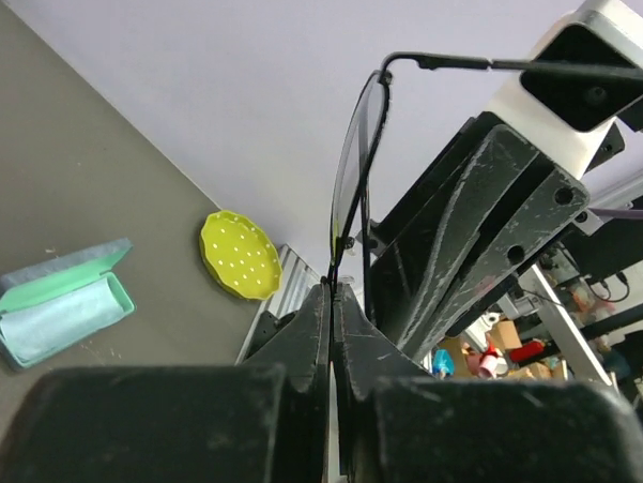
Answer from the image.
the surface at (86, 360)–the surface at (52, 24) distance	64.7 centimeters
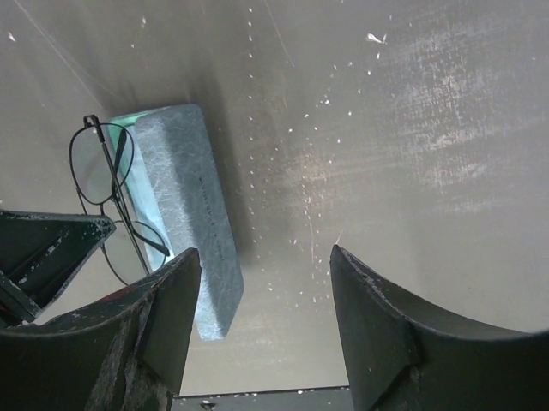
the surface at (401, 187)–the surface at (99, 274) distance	30.6 centimeters
